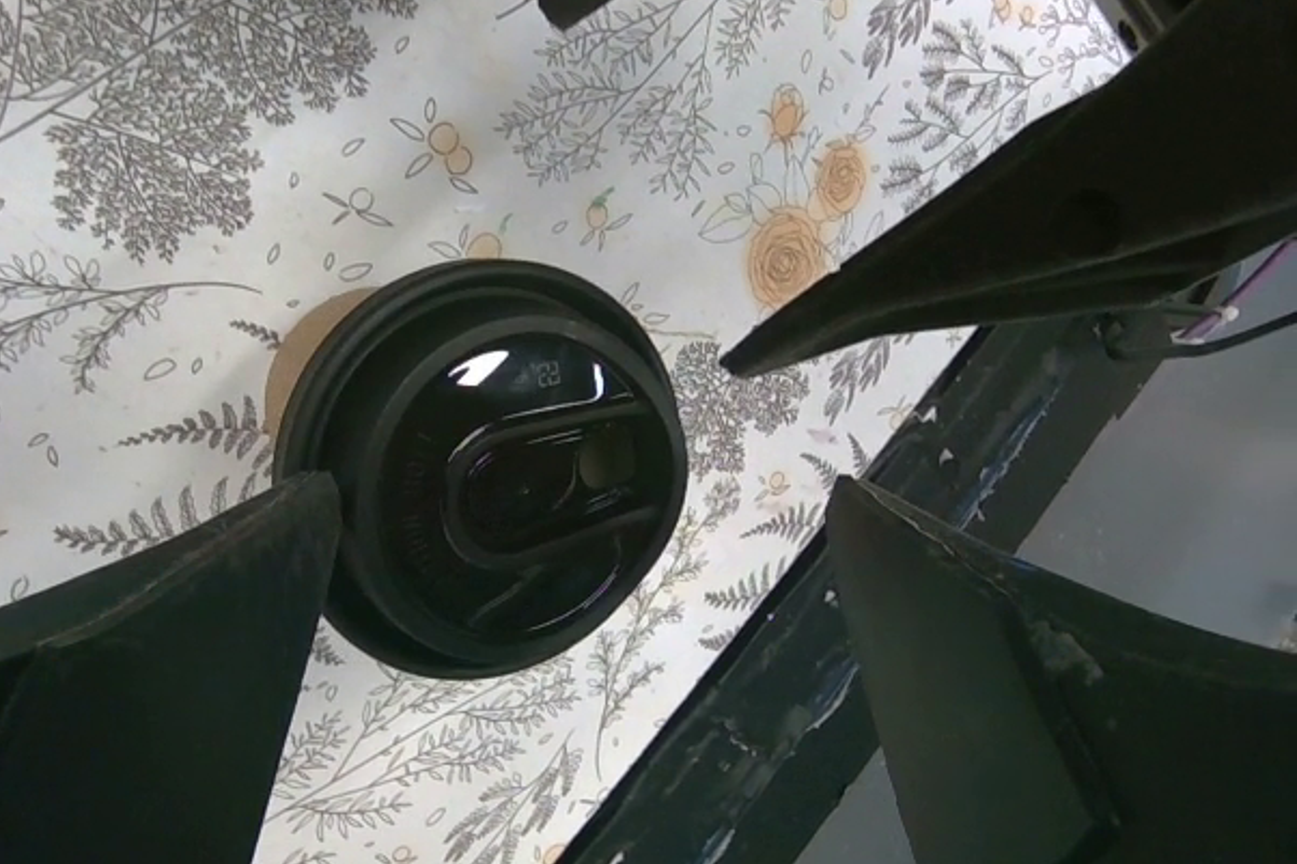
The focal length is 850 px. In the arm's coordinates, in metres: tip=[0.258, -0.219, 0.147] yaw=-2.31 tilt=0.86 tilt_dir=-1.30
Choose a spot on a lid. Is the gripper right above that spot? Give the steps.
Lid: pixel (485, 408)
Spot straight below the gripper: (538, 473)
Offset right in the picture ≈ -0.011 m
Offset up in the picture ≈ 0.014 m
Picture right, in the arm's axes = (cos(yaw), sin(yaw)) = (cos(-2.31), sin(-2.31)) = (-0.674, -0.739)
Picture up, in the arm's axes = (-sin(yaw), cos(yaw)) = (0.739, -0.674)
Move = offset right * picture right + offset up * picture up = -0.011 * (-0.674, -0.739) + 0.014 * (0.739, -0.674) = (0.018, -0.001) m
New position = tip + move = (0.258, -0.219) + (0.018, -0.001) = (0.276, -0.220) m
Distance to move = sqrt(0.018^2 + (-0.001)^2) = 0.018 m
Lined up (within 0.02 m)? 0.018 < 0.02, so yes
